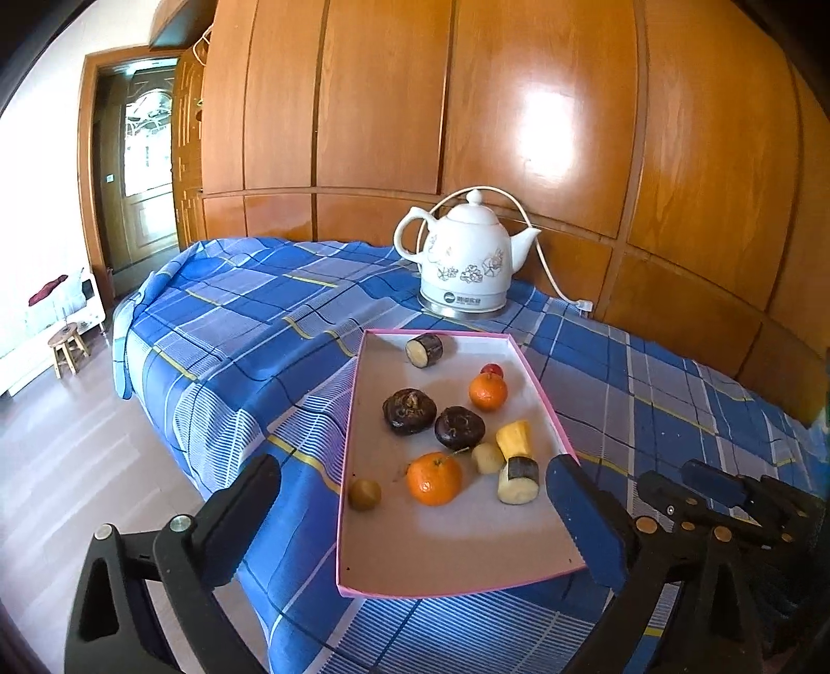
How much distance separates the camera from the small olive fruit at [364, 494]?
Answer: 21.1 cm.
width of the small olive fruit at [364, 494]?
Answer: 2.4 cm.
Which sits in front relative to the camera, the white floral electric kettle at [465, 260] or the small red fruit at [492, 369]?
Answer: The small red fruit.
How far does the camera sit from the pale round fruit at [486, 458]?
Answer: 24.1 cm.
